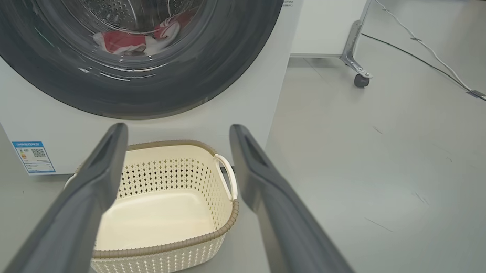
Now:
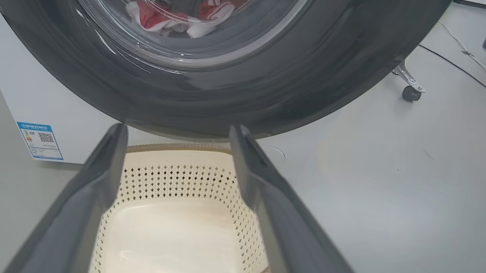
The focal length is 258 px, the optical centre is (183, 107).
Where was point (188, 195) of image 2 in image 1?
[167, 188]
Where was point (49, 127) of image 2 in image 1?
[40, 143]
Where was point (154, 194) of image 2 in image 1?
[137, 190]
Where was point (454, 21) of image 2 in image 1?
[404, 12]
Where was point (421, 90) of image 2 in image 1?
[368, 76]
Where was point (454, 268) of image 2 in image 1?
[401, 220]
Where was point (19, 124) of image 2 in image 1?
[14, 143]
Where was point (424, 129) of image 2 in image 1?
[374, 110]
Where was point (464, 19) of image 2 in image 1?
[413, 8]
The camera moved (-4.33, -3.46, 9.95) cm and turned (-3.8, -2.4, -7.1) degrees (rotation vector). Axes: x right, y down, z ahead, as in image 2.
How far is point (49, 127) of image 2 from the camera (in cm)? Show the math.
In image 1: (40, 143)
Lens distortion: small
With the camera's turn undone = (40, 143) rotated by (3.8, 2.4, 7.1) degrees = (52, 108)
Shift in y = 108 − 127 = -19 px
Pixels from centre = 108 − 107 = 1 px
Depth = (focal length × move down − pixels from centre × move ahead) ÷ shift = (258 × (-3.46) − 1 × 9.95) ÷ (-19) = (-892.68 − 9.95) ÷ (-19) = -902.63 ÷ (-19) = 47.5 cm
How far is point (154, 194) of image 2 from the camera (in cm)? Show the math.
In image 1: (137, 190)
Lens distortion: small
With the camera's turn undone = (137, 190) rotated by (3.8, 2.4, 7.1) degrees = (140, 166)
Shift in y = 166 − 194 = -28 px
Pixels from centre = 166 − 107 = 59 px
Depth = (focal length × move down − pixels from centre × move ahead) ÷ shift = (258 × (-3.46) − 59 × 9.95) ÷ (-28) = (-892.68 − 587.05) ÷ (-28) = -1479.73 ÷ (-28) = 52.8 cm
